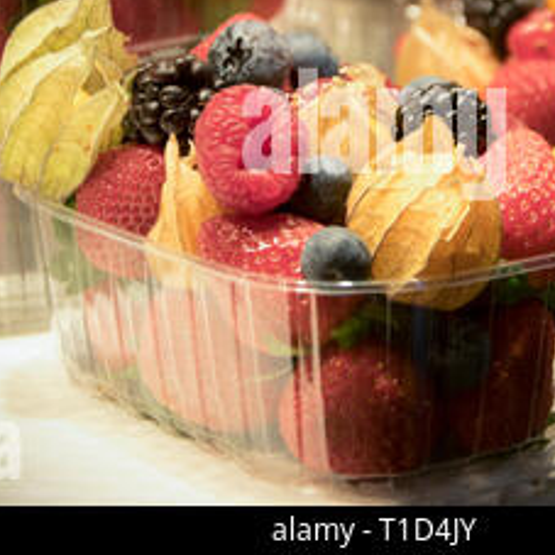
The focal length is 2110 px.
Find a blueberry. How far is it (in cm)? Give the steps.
Location: (250, 55)
Endpoints: (211, 52), (289, 59)
Span in the image = √((289 - 211)² + (59 - 52)²) = 78 px
Physical span ≈ 1.8 cm
Depth = focal length · physical span / span in the image = 2110 · 1.8 / 78 = 48.7 cm
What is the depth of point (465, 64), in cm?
57.9
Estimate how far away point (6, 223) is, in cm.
53.7
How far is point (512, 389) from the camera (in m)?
0.468
